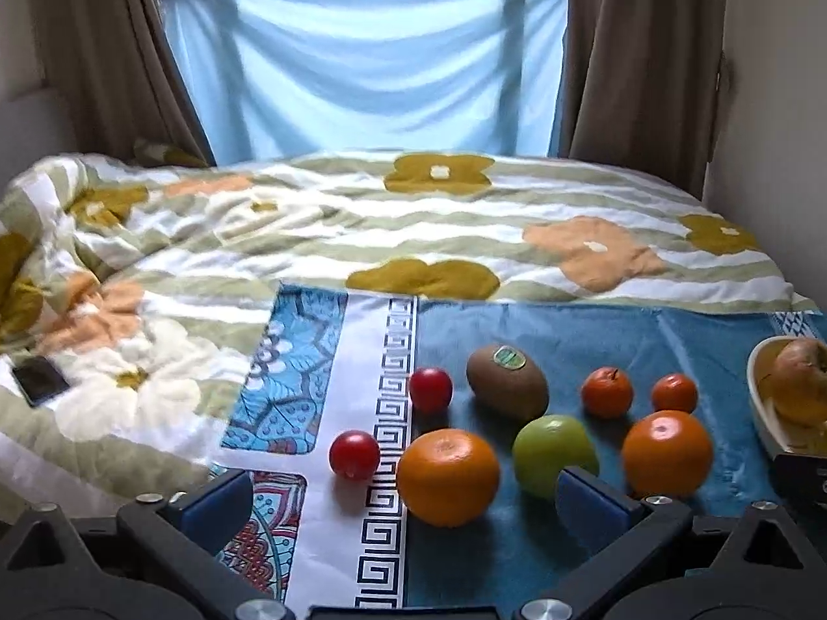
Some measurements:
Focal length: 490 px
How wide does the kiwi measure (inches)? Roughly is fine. ~2 inches
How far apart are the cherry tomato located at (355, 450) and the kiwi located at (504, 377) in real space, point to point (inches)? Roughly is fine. ~4 inches
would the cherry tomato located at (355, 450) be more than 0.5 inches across Yes
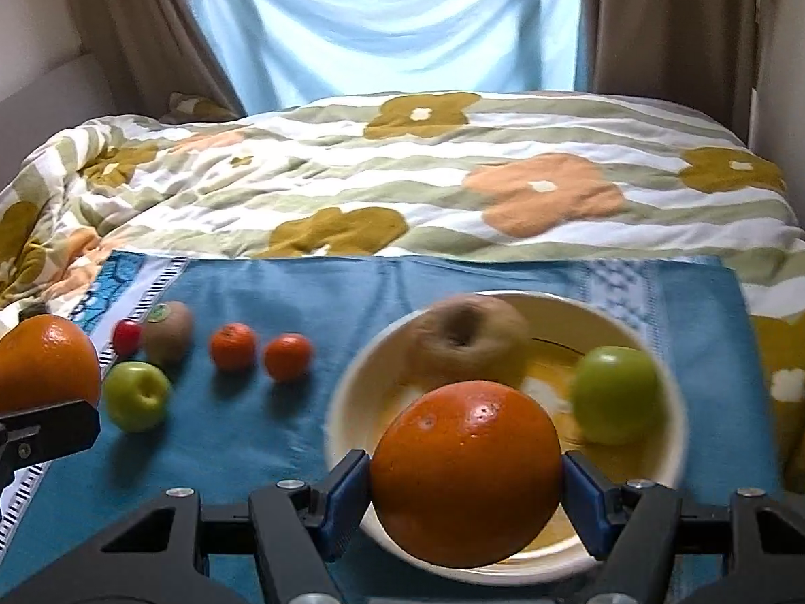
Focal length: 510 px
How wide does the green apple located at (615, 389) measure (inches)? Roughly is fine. ~2 inches
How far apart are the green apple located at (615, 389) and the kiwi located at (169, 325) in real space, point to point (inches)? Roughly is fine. ~13 inches
